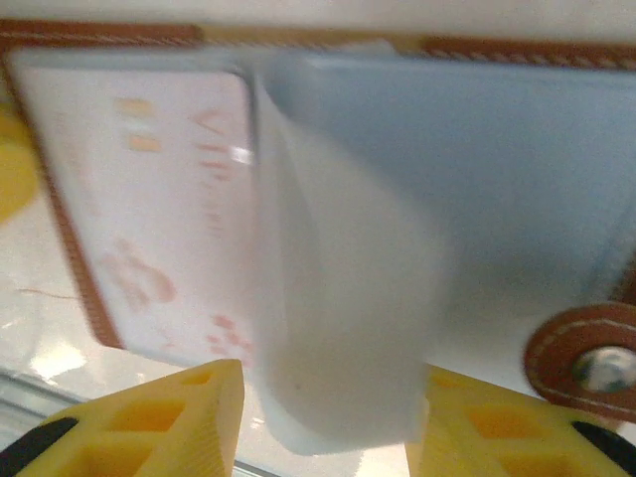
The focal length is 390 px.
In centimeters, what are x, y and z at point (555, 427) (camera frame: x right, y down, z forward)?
(3.8, 3.0, 6.2)

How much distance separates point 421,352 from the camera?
0.293 feet

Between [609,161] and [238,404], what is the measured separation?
88mm

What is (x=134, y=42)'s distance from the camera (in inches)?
3.25

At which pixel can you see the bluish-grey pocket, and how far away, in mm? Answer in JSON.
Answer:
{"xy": [477, 149], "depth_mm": 69}

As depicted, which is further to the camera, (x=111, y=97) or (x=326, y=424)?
(x=326, y=424)

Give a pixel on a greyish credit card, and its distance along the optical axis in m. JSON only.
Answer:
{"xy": [338, 328], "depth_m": 0.089}

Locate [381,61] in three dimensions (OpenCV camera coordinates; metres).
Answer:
(0.011, -0.031, 0.067)

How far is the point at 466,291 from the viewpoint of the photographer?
8.5 cm

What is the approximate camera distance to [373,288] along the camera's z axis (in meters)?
0.084

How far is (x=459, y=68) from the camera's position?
6.4 cm

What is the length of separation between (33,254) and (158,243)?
71 millimetres

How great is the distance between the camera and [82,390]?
187 mm

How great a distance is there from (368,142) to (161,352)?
0.100 meters

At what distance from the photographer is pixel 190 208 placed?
0.093 metres

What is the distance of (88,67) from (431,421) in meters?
0.099

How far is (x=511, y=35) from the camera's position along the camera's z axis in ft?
0.220
